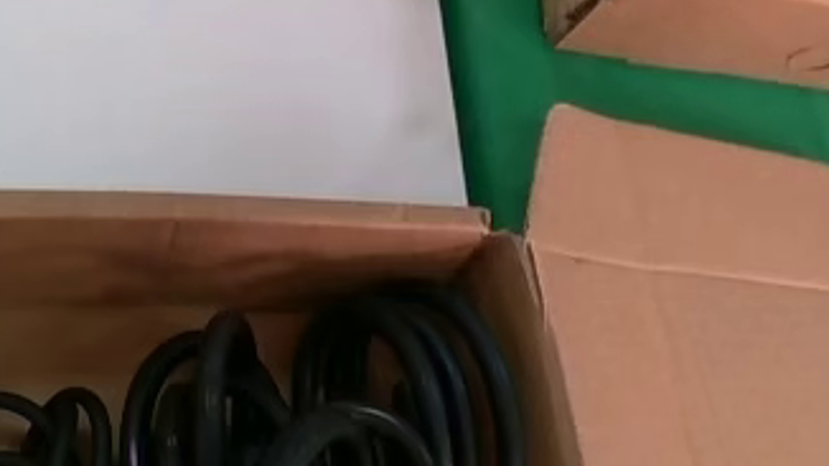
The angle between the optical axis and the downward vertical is 33 deg.
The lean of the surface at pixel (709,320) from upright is 70 deg.
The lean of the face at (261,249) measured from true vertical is 5 deg.
